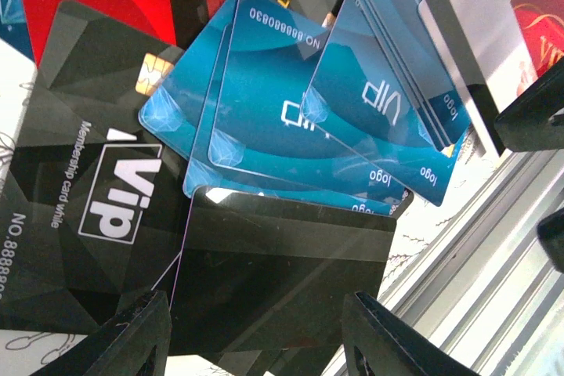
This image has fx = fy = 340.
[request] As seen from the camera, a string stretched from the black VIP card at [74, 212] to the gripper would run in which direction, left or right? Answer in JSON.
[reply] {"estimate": "right"}
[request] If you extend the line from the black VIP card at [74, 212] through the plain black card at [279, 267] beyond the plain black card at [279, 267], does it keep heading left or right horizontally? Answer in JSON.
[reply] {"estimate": "right"}
